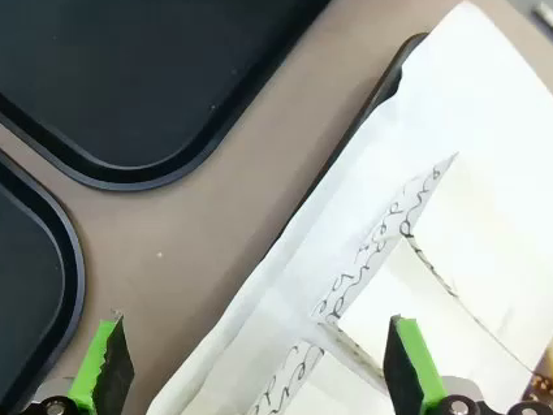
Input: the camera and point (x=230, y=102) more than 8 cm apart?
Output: yes
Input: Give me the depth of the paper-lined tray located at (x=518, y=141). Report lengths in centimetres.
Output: 19.6 cm
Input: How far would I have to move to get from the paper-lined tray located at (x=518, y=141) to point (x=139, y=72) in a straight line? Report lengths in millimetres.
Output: 169 mm
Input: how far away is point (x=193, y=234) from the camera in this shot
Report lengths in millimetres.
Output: 185 mm
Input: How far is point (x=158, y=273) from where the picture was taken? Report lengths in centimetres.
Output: 18.0 cm
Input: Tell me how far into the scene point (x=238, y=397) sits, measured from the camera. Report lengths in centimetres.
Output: 15.8 cm
